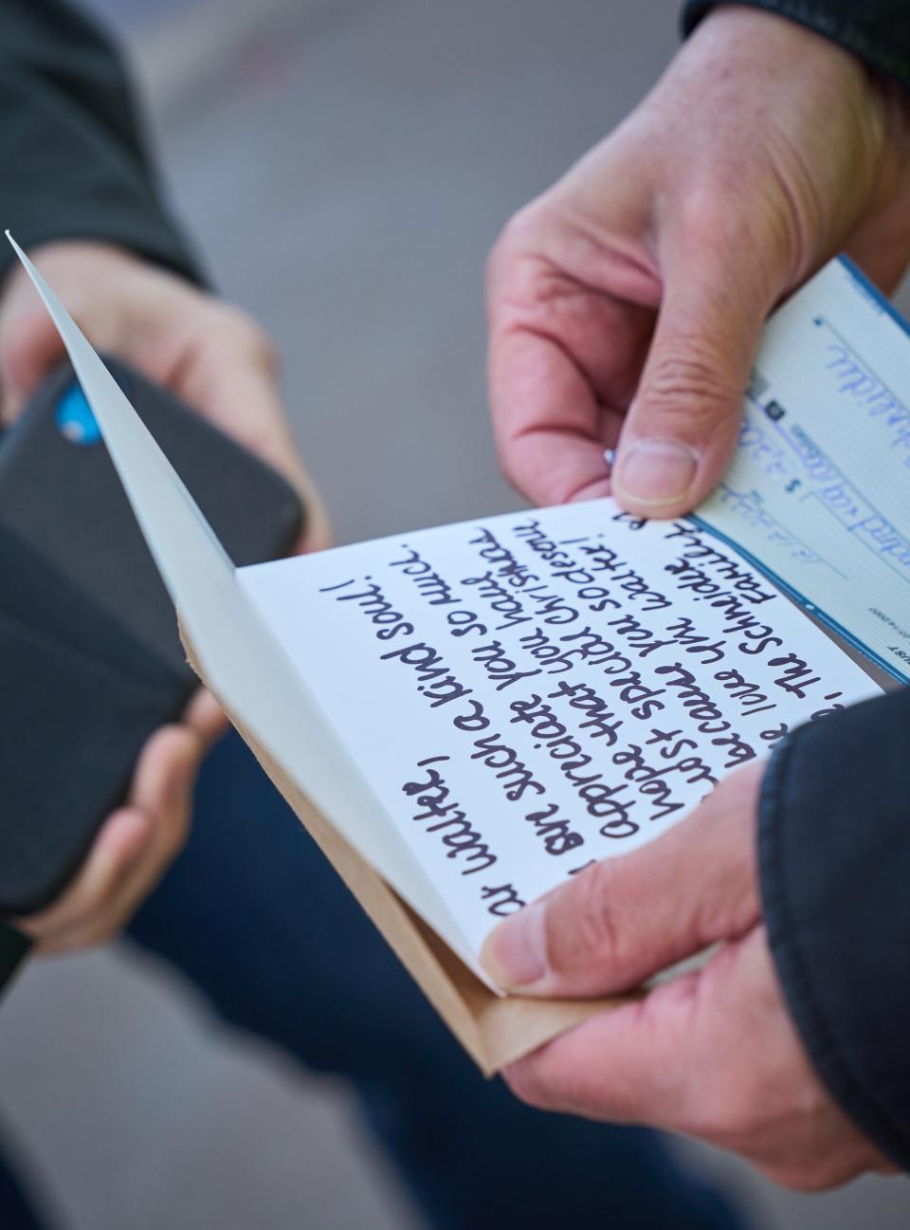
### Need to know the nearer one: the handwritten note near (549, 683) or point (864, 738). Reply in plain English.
In this photo, of the handwritten note near (549, 683) and point (864, 738), the one closer to the camera is point (864, 738).

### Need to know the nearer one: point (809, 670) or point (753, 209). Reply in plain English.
In this photo, of point (809, 670) and point (753, 209), the one closer to the camera is point (809, 670).

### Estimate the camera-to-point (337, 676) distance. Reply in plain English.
The distance from the camera to point (337, 676) is 35.4 cm.

